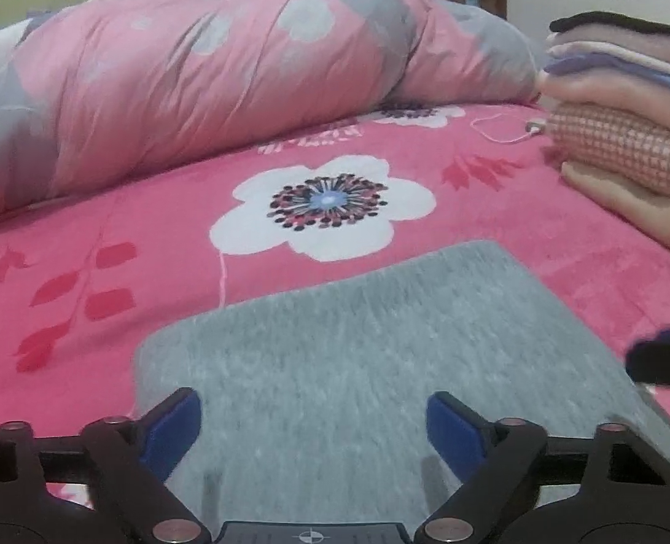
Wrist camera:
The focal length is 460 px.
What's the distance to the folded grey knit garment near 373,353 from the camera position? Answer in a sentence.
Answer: It's about 8.7 inches away.
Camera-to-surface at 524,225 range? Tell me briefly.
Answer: 17.6 inches, roughly.
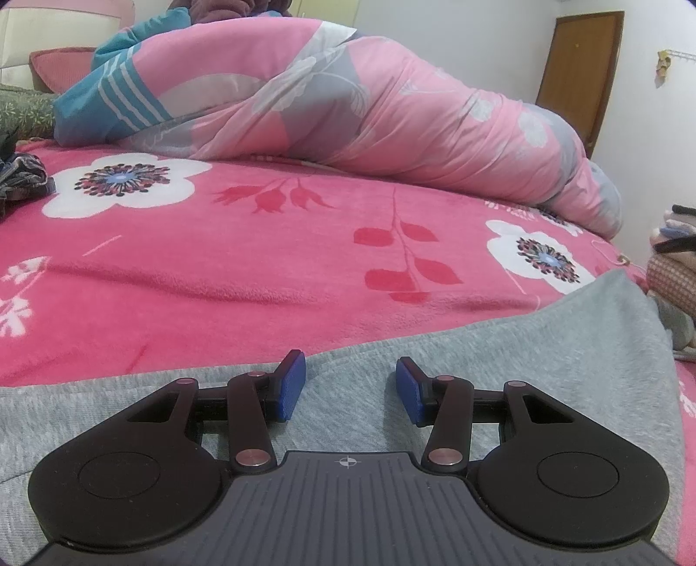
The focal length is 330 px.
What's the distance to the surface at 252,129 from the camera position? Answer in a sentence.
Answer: It's about 16.9 inches away.
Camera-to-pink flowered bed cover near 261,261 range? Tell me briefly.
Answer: 9.8 inches, roughly.
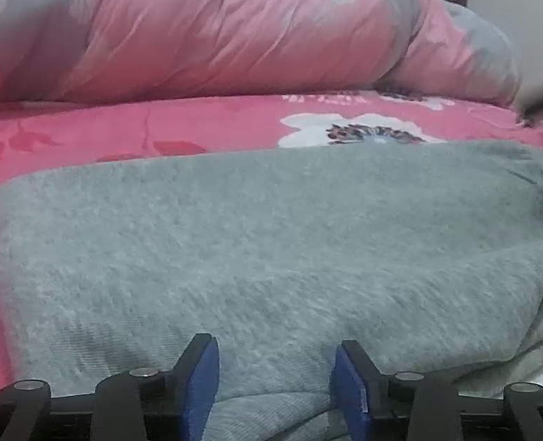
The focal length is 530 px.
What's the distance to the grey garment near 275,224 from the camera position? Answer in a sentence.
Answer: It's about 9.5 inches away.
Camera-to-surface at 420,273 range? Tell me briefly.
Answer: 7.5 inches, roughly.
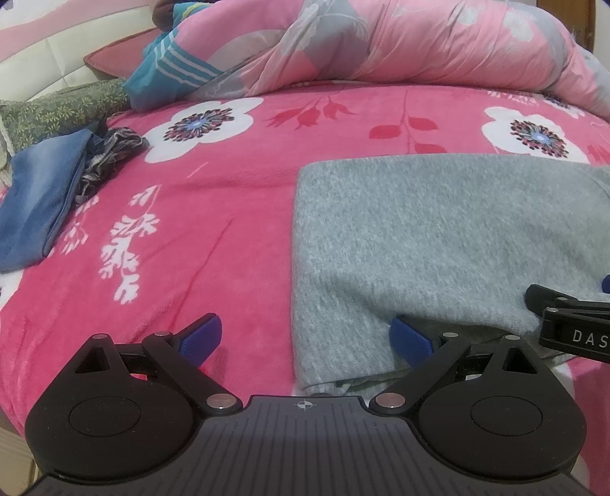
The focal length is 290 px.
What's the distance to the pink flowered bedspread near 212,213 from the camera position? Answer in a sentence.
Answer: It's about 10.6 inches away.
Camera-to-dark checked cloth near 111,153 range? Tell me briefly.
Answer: 14.2 inches, roughly.
